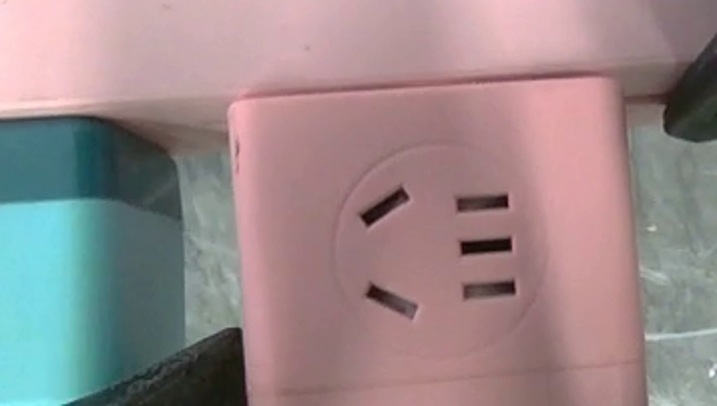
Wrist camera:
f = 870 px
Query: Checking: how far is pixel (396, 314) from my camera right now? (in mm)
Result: Depth: 124 mm.
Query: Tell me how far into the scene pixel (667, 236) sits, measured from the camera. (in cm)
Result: About 23.9 cm.
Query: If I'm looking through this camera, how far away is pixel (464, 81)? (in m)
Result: It's 0.132 m away.
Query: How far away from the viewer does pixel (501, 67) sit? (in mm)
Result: Roughly 131 mm from the viewpoint.
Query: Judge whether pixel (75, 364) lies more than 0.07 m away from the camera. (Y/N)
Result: Y
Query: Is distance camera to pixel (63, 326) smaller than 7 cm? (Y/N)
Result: N
